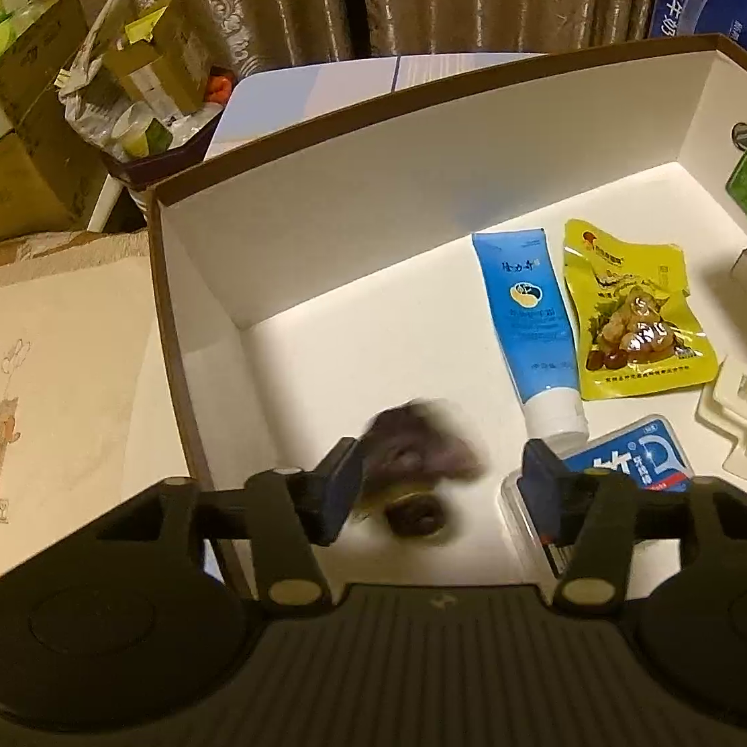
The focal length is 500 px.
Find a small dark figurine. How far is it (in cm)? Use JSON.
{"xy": [412, 451], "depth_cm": 23.9}
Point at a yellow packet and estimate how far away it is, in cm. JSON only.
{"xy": [643, 341], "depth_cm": 25.2}
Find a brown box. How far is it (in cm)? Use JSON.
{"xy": [162, 69], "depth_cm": 66.1}
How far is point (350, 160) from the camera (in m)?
0.217
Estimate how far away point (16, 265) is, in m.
0.692
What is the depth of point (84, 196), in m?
0.782
